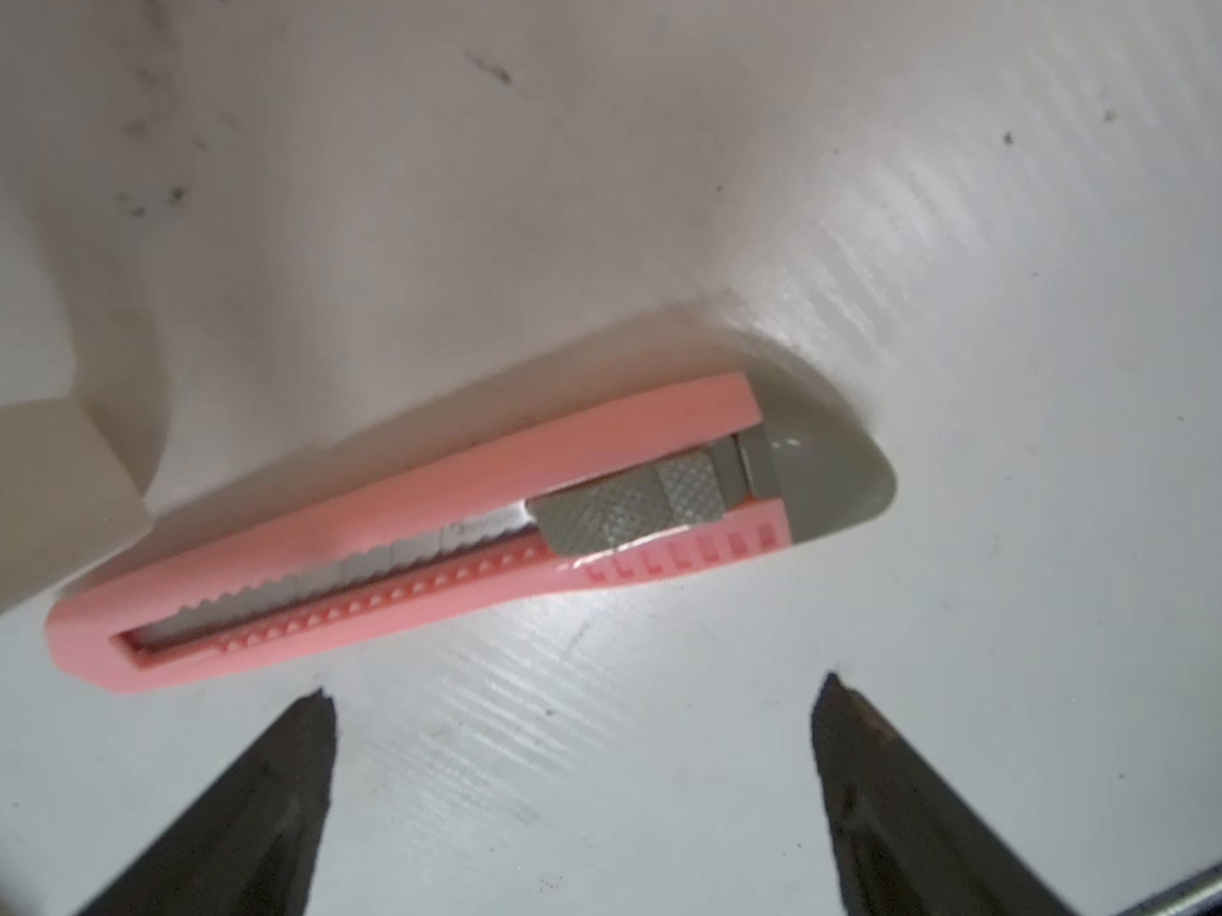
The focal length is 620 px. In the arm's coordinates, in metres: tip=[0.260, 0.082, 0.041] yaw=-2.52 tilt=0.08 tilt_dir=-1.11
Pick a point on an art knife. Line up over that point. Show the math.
Art knife: pixel (434, 546)
Going straight down, the gripper lands at: (566, 579)
Gap right in the picture ≈ -0.024 m
Gap up in the picture ≈ 0.013 m
Picture right, in the arm's axes = (cos(yaw), sin(yaw)) = (cos(-2.52), sin(-2.52)) = (-0.813, -0.582)
Picture up, in the arm's axes = (-sin(yaw), cos(yaw)) = (0.582, -0.813)
Move = gap right · picture right + gap up · picture up = -0.024 · (-0.813, -0.582) + 0.013 · (0.582, -0.813) = (0.027, 0.003) m
Target = tip + move = (0.260, 0.082) + (0.027, 0.003) = (0.287, 0.085) m
Length of the move = √(0.027² + 0.003²) = 0.027 m
Lined up already (within 0.02 m)? 0.027 ≥ 0.02, so no
